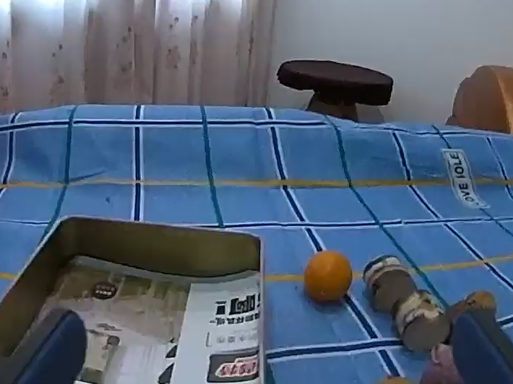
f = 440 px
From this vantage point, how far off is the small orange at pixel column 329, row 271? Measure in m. 0.308
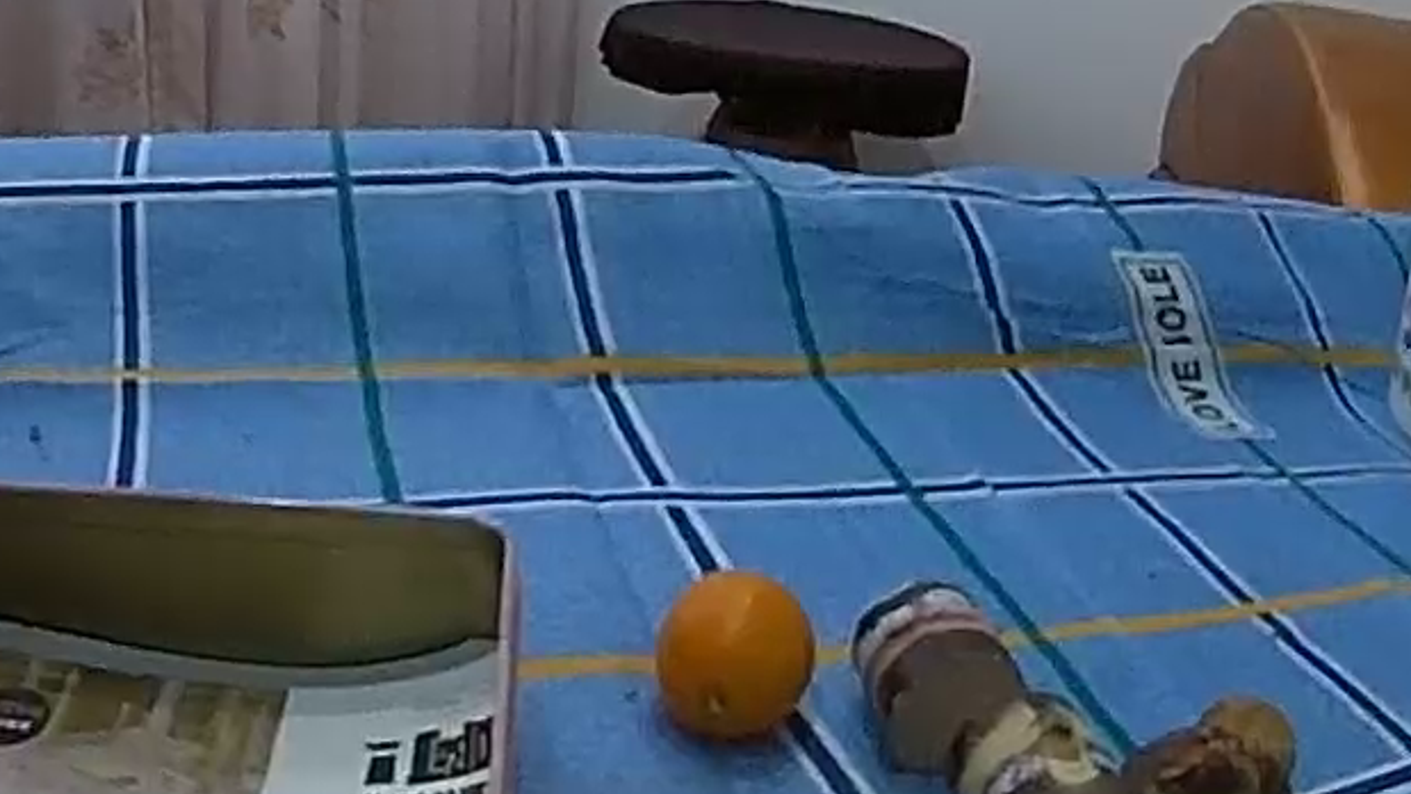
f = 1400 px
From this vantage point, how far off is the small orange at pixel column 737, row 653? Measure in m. 0.297
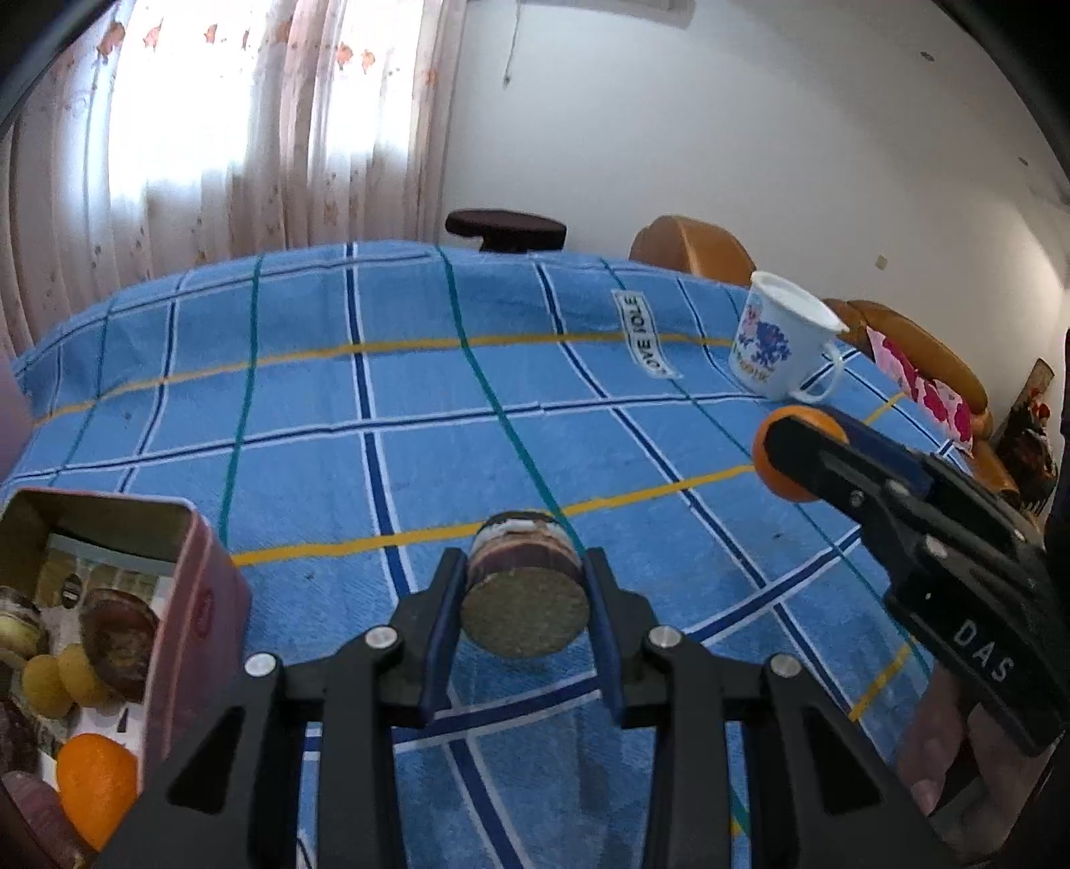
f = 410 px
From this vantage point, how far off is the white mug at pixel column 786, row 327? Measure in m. 0.278
